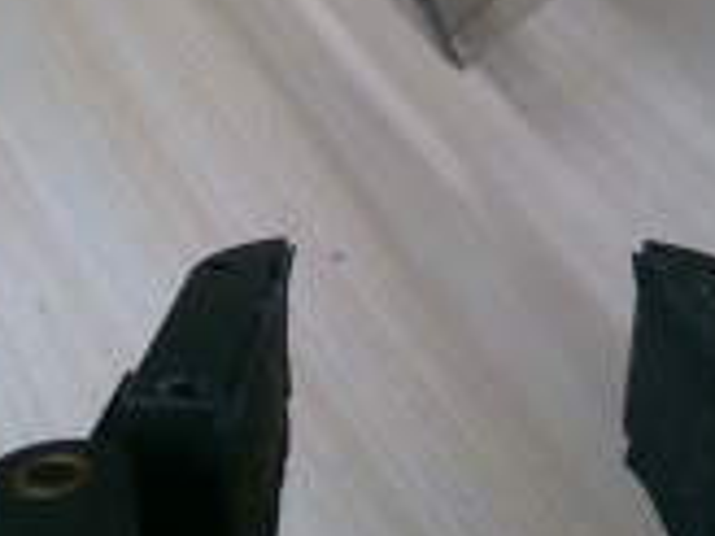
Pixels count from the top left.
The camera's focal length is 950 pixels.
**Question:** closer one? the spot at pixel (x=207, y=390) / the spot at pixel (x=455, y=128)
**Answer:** Comparing how far the spot at pixel (x=207, y=390) and the spot at pixel (x=455, y=128) are from the camera, the nearer is the spot at pixel (x=207, y=390).

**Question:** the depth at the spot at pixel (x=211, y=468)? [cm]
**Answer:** The spot at pixel (x=211, y=468) sits 7.3 centimeters from the camera.

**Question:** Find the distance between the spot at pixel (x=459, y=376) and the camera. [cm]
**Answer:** From the viewpoint of this photo, the spot at pixel (x=459, y=376) is 18.0 centimeters away.

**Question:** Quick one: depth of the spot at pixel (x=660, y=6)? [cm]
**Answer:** Relative to the camera, the spot at pixel (x=660, y=6) sits at a depth of 19.1 centimeters.

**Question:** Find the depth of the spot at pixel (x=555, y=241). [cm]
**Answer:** The spot at pixel (x=555, y=241) sits 18.3 centimeters from the camera.

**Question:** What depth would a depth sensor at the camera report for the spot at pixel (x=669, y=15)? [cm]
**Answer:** The scene depth at the spot at pixel (x=669, y=15) is 19.0 centimeters.

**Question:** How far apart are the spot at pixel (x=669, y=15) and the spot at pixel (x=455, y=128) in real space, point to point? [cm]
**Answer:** The direct distance between the spot at pixel (x=669, y=15) and the spot at pixel (x=455, y=128) works out to 4.9 centimeters.

